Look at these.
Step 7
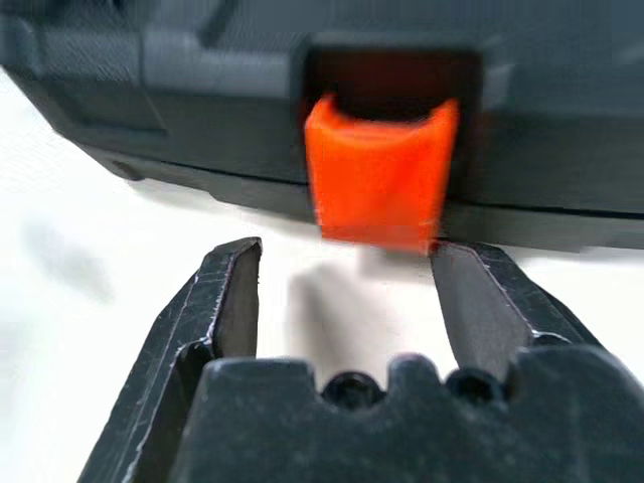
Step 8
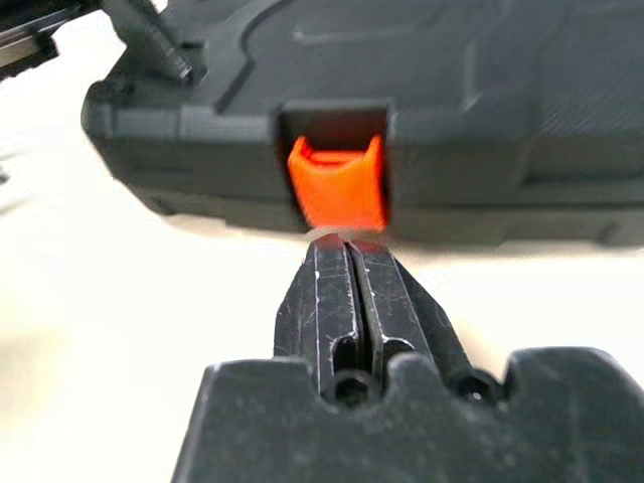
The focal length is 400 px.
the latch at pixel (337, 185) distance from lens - 120 mm
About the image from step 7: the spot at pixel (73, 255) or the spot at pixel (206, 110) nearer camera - The spot at pixel (206, 110)
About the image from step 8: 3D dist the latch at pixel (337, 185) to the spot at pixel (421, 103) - 33 mm
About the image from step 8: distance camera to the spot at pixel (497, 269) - 134 mm
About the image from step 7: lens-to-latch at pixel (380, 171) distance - 74 mm
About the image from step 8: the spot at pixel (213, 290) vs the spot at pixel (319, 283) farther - The spot at pixel (213, 290)
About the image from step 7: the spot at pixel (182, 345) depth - 60 mm
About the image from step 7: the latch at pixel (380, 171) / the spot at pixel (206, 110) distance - 41 mm
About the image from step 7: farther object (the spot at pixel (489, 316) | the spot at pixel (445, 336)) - The spot at pixel (445, 336)
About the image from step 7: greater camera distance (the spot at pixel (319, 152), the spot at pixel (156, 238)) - The spot at pixel (156, 238)
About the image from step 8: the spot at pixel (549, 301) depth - 125 mm
